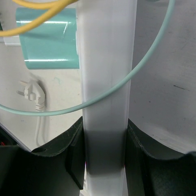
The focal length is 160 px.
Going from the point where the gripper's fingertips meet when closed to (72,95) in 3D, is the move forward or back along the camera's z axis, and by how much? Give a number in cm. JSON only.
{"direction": "forward", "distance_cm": 7.9}

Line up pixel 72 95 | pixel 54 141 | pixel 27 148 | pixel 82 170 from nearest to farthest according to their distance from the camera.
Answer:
pixel 54 141 → pixel 82 170 → pixel 72 95 → pixel 27 148

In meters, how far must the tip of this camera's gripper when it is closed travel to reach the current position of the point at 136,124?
0.044

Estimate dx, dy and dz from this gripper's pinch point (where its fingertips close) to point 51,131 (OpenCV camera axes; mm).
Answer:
(-95, 44, 157)

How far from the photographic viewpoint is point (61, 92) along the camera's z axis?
0.243 m

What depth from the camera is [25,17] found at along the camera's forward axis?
0.103m

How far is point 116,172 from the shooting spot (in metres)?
0.120

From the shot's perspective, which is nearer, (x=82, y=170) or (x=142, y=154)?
(x=142, y=154)

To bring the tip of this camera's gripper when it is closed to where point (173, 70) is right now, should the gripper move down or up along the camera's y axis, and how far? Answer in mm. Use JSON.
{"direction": "up", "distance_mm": 43}

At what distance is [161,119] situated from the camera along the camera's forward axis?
0.153 metres

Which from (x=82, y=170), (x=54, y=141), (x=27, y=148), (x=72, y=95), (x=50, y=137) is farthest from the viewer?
(x=27, y=148)

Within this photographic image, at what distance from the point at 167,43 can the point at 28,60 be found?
4.21 inches

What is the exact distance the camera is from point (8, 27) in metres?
0.278

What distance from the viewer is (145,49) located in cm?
14.1

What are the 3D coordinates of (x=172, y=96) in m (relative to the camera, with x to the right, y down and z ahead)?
(0.066, -0.001, 0.138)

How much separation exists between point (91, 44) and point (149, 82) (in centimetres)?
8.3

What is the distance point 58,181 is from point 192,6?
0.135 meters

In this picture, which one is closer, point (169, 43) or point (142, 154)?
point (142, 154)

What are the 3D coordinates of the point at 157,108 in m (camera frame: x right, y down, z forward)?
(0.058, 0.010, 0.151)

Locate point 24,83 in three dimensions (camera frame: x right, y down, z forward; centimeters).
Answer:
(-13.6, -2.7, 30.5)

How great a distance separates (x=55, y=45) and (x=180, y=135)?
0.429 feet

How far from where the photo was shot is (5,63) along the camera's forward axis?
332 millimetres

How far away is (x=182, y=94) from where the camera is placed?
133 millimetres

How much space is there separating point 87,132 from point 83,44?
0.184 ft

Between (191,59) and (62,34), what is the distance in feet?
0.318

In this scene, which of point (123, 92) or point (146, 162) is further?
point (123, 92)

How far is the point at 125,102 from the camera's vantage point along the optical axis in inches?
3.85
